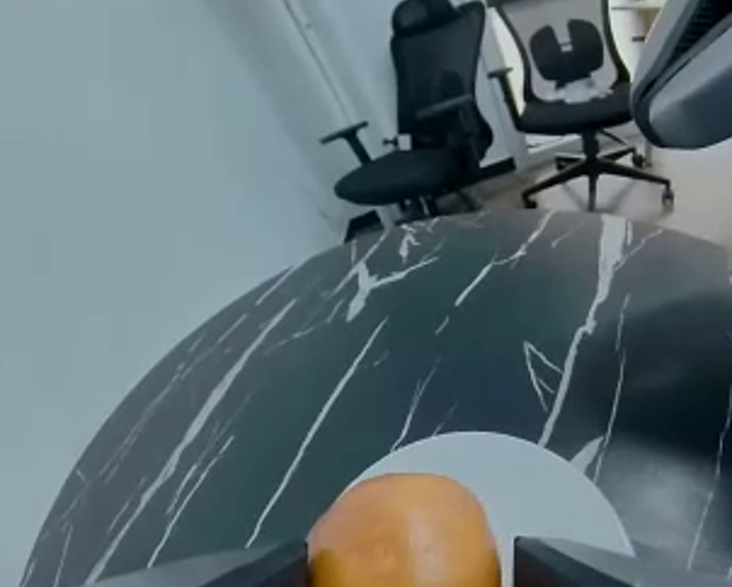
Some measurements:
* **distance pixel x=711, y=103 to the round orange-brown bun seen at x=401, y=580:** 6 inches
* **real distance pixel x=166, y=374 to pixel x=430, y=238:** 14 inches
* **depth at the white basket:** no white basket visible
